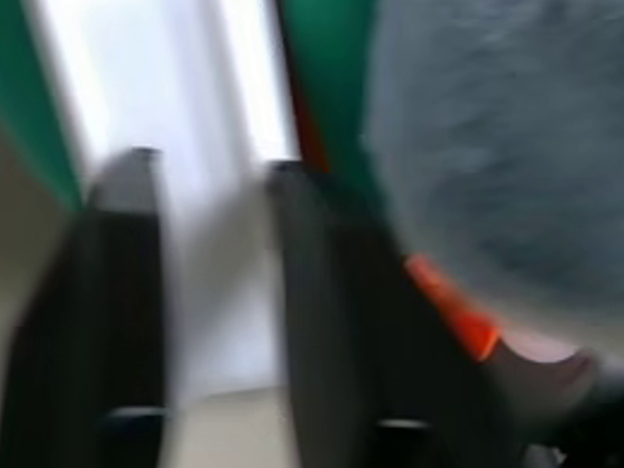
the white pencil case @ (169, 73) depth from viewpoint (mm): 132
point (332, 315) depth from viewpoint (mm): 105
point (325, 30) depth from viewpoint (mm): 158
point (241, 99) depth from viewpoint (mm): 136
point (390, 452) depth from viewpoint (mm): 93
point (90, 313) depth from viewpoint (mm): 97
